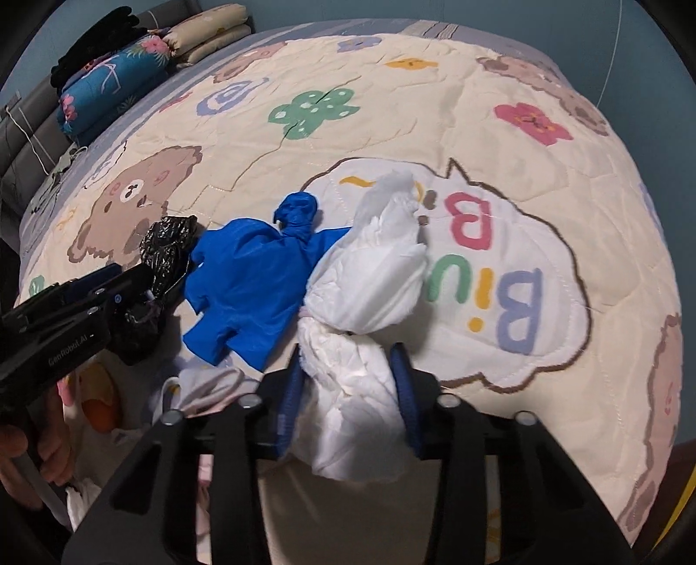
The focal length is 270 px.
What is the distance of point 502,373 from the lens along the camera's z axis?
10.8 centimetres

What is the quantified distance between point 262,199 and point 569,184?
0.791ft

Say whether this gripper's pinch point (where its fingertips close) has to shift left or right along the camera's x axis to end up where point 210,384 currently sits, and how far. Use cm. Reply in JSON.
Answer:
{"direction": "left", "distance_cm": 6.5}

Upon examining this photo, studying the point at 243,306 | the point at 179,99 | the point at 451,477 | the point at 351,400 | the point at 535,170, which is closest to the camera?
the point at 451,477

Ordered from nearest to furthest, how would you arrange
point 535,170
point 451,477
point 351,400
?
1. point 451,477
2. point 351,400
3. point 535,170

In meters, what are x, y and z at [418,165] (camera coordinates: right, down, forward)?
(0.049, -0.083, 0.175)

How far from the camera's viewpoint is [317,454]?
8.4 cm

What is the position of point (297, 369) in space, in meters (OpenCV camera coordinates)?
(-0.020, 0.034, 0.099)

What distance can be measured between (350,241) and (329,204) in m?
0.066

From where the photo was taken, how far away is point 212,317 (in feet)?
0.434

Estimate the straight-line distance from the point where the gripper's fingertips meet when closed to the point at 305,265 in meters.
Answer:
0.051

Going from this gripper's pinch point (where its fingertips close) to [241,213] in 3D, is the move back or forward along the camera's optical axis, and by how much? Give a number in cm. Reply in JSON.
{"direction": "forward", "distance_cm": 5.0}

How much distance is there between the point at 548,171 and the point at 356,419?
21.8 cm

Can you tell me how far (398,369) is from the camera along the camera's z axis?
97 mm

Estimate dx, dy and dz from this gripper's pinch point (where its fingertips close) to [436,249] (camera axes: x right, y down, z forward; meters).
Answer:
(0.046, -0.054, 0.011)

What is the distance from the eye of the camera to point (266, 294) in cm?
12.8

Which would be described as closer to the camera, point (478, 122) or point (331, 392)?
point (331, 392)

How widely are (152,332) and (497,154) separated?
0.273 meters

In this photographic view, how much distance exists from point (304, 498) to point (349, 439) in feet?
0.168

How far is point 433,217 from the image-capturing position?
0.150 meters

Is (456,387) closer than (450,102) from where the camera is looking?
Yes

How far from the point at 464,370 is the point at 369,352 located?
0.163 feet

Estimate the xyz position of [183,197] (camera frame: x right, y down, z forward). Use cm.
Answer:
(-15.2, -7.7, 20.2)

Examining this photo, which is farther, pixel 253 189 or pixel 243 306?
pixel 253 189

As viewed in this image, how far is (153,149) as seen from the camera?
0.276m

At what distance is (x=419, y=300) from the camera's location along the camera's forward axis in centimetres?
13.0

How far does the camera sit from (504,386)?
0.344 ft
